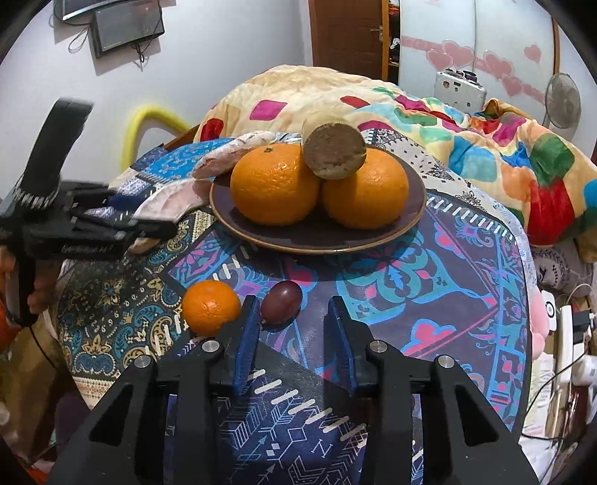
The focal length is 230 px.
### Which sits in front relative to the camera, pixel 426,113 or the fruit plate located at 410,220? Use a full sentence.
Comparing how far pixel 426,113 and the fruit plate located at 410,220 are from the camera, the nearer is the fruit plate located at 410,220.

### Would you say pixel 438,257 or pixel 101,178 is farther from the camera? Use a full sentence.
Ranking pixel 438,257 and pixel 101,178 by depth, the farther comes out as pixel 101,178.

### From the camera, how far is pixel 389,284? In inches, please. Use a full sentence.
The camera depth at pixel 389,284 is 5.6 inches.

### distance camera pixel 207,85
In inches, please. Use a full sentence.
The z-distance from the camera to pixel 207,85 is 47.5 inches.

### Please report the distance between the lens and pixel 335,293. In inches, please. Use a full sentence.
Measured from the camera, pixel 335,293 is 5.5 inches away.

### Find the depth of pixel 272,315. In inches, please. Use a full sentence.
Looking through the camera, pixel 272,315 is about 4.7 inches away.

